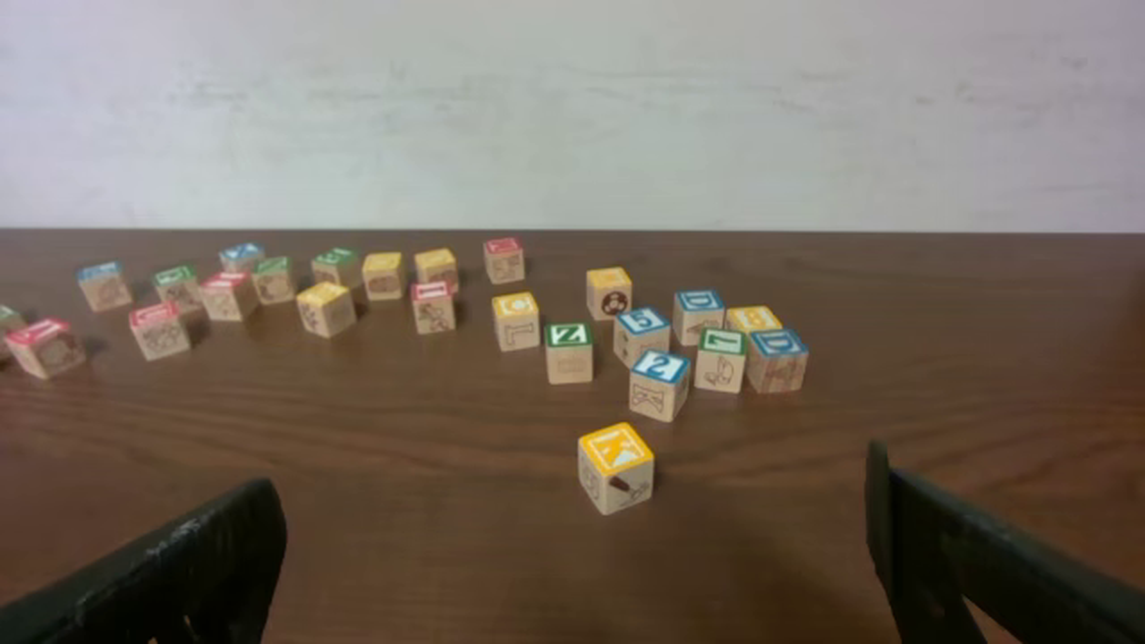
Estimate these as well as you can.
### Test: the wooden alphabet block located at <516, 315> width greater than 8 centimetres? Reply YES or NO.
NO.

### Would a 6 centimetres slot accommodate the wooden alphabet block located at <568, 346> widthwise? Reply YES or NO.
YES.

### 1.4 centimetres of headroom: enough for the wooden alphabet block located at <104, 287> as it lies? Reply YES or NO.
NO.

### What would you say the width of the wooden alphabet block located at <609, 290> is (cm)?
About 3.5 centimetres, judging by the image.

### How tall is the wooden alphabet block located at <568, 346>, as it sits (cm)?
I'd say 3.2 centimetres.

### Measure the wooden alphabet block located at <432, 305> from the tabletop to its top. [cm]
Its top is 3.3 centimetres up.

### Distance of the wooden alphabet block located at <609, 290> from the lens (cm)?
It's about 45.0 centimetres away.

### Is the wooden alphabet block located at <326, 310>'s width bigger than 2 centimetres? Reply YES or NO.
YES.

